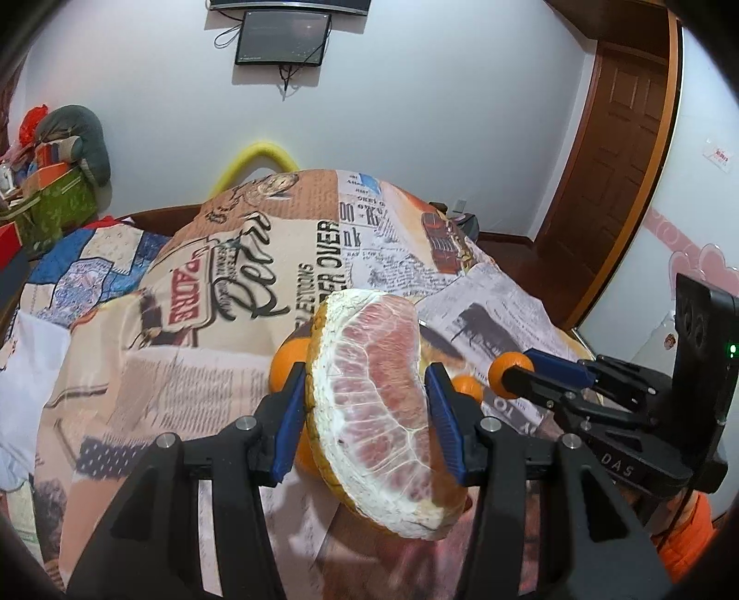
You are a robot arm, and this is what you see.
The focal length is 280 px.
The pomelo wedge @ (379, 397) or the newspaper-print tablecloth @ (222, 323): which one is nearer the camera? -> the pomelo wedge
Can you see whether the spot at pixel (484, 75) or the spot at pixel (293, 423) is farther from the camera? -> the spot at pixel (484, 75)
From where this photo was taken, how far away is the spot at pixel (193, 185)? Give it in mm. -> around 1167 mm
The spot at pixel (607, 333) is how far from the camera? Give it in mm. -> around 1028 mm
